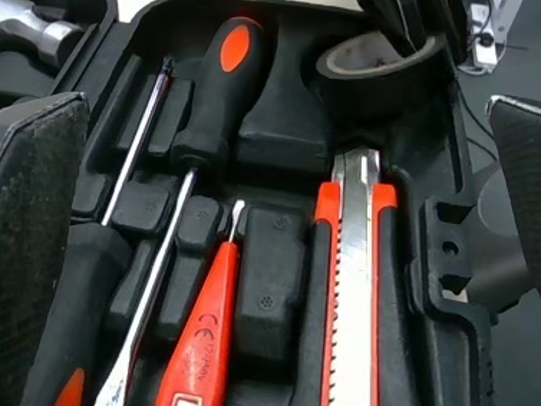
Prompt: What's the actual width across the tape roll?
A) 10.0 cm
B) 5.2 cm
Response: B

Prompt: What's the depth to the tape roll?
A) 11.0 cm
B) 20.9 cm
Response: B

